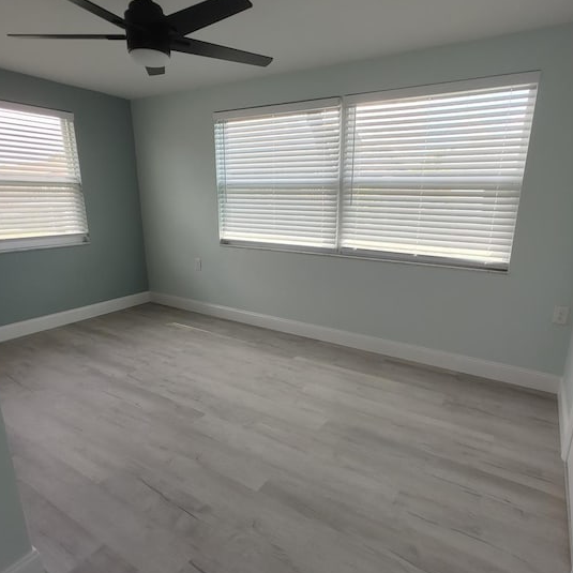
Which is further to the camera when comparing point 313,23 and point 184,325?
point 184,325

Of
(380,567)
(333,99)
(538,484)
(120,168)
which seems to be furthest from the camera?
(120,168)

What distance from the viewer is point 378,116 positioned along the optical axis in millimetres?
2913

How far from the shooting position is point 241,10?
1.69 meters

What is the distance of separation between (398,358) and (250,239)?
189cm

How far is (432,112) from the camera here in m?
2.70

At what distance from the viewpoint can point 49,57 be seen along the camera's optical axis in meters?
2.94

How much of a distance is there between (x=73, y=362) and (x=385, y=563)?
2794 millimetres

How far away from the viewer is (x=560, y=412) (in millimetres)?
2299

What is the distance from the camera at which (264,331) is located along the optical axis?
381 centimetres

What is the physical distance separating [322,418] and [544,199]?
205 cm

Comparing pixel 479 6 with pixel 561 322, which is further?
pixel 561 322

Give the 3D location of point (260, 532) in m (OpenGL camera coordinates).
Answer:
(-0.11, -1.02, -1.50)

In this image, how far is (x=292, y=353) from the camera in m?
3.26

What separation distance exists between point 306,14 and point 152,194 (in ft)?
9.54

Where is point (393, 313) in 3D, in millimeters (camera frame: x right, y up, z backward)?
(921, -233, -3126)

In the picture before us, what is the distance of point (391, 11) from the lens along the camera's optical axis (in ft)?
6.93

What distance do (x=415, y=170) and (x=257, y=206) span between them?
1568mm

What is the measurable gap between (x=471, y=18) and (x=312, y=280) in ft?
7.15

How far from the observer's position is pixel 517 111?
2.43 metres

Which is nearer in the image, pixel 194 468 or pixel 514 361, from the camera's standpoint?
pixel 194 468

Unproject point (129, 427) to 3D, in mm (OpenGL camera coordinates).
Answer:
(-940, -849, -2209)

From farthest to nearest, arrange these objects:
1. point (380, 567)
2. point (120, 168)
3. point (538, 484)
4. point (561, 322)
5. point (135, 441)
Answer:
1. point (120, 168)
2. point (561, 322)
3. point (135, 441)
4. point (538, 484)
5. point (380, 567)
